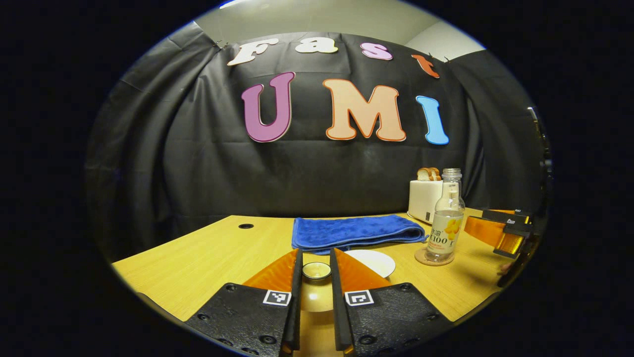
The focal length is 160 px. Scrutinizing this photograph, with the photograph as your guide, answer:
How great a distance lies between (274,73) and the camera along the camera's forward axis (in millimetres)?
577

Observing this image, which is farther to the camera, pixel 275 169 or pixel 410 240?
pixel 275 169

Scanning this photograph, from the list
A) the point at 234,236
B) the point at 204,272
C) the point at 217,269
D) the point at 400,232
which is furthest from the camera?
the point at 234,236

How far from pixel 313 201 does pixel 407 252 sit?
0.435 metres

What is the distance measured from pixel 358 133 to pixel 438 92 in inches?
26.37

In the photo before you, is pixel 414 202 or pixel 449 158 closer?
pixel 414 202

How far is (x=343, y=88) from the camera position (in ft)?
1.859

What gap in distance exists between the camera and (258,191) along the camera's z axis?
2.066ft

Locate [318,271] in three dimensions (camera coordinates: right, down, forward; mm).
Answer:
(-2, 84, 112)

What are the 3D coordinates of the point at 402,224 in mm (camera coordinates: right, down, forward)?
(222, 131, 381)

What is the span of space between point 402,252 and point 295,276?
29.2 cm

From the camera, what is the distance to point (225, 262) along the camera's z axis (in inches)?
9.21

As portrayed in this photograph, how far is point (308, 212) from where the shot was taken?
654mm

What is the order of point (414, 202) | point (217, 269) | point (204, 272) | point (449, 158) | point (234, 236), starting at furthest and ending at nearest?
point (449, 158)
point (414, 202)
point (234, 236)
point (217, 269)
point (204, 272)

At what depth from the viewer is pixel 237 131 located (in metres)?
0.592

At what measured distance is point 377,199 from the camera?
0.648m

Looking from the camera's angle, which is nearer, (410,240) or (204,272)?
(204,272)

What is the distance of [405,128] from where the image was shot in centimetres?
61.2

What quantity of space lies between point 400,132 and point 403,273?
62.8cm

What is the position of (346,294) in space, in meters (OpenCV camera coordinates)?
(0.013, 0.067, 0.063)

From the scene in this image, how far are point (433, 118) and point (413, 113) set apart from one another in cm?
12.7

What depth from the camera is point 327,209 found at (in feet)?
2.152

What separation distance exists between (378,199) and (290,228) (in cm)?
38.6
